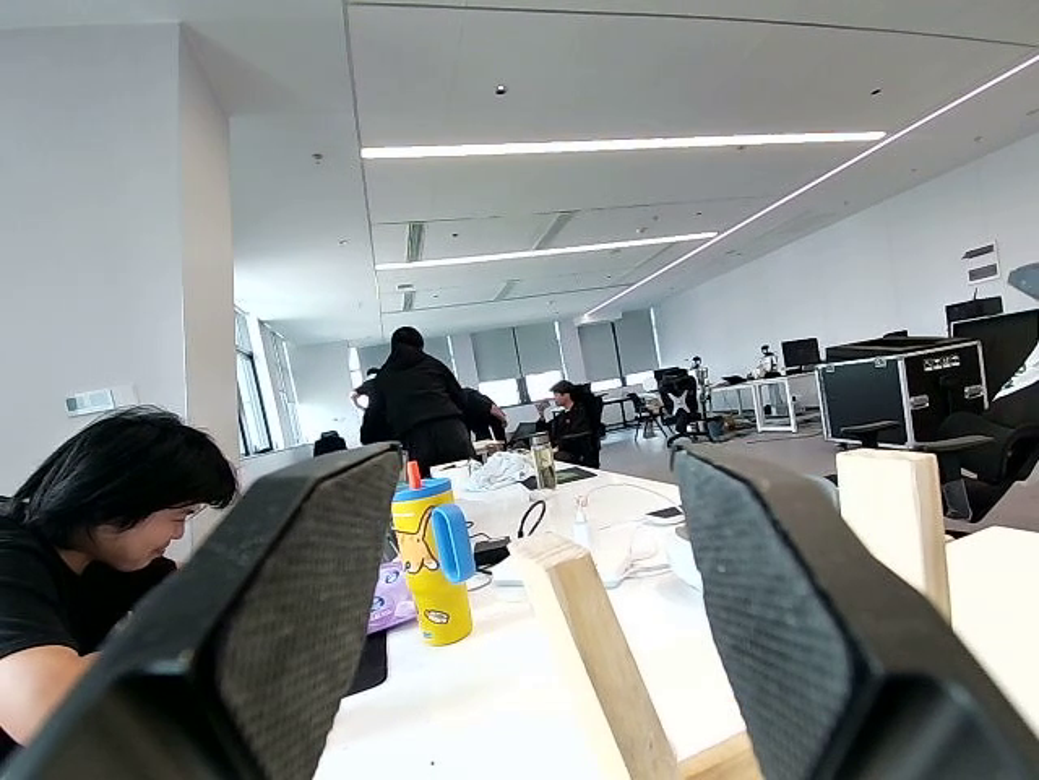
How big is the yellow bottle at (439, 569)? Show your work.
True size ≈ 21.3 cm
Edges: (419, 482), (457, 641)
Size in pixels = √((457 − 419)² + (641 − 482)²) = 163 px
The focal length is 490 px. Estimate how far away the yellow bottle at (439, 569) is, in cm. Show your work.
Depth = focal length × true size / size in pixels = 490 × 21.3 / 163 = 64.0 cm
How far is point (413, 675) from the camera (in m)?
0.57
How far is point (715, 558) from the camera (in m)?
0.08
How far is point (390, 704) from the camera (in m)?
0.52
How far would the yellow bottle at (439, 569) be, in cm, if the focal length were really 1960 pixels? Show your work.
Depth = focal length × true size / size in pixels = 1960 × 21.3 / 163 = 256.1 cm
